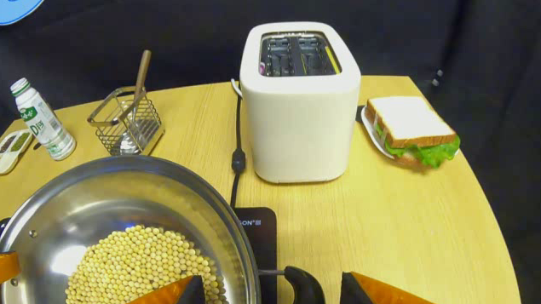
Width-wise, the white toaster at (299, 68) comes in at 4.4 inches.
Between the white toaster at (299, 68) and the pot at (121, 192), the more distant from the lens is the white toaster.
